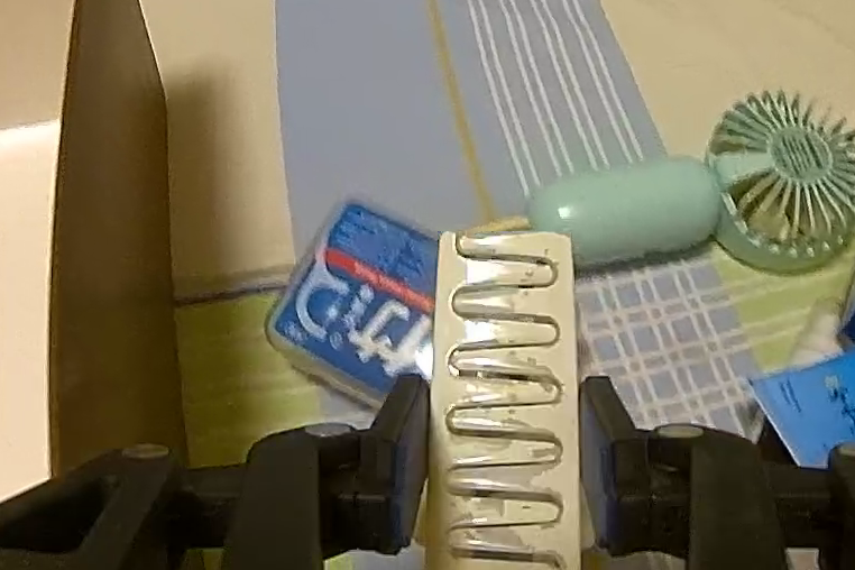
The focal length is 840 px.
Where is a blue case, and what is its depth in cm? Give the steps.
Position in the image: (356, 310)
Opposite edges: (330, 384), (411, 226)
Apparent span = √((411 − 330)² + (384 − 226)²) = 178 px
Physical span ≈ 5.4 cm
Distance from the camera = focal length × physical span / apparent span = 840 × 5.4 / 178 = 25.5 cm
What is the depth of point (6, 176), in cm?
29.2
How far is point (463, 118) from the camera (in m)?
0.33
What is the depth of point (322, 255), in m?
0.25
